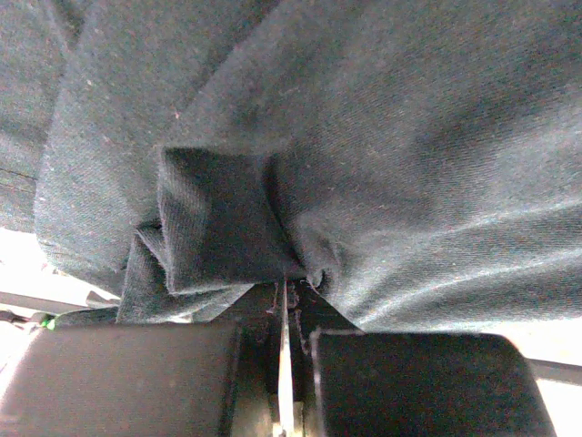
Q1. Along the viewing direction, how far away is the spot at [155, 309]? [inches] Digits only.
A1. 5.9

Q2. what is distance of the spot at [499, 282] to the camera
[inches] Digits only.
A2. 5.2

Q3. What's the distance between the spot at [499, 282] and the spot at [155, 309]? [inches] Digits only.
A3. 5.4

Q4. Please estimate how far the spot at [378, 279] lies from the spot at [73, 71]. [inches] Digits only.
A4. 4.6

